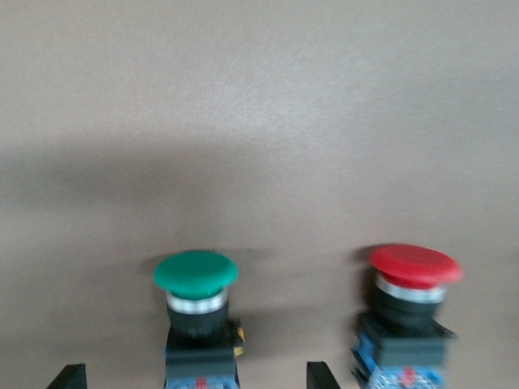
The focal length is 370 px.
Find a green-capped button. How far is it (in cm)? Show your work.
Position in the image: (194, 275)
Edges: (154, 275), (237, 275)
Apparent size = 237 - 154 = 83 px
Actual size: about 3.7 cm
Depth = focal length * actual size / apparent size = 370 * 3.7 / 83 = 16.5 cm
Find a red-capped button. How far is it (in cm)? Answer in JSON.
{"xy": [408, 265], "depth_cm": 16.4}
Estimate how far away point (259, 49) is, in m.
0.163
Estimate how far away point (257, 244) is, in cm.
18.5
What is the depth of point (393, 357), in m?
0.172
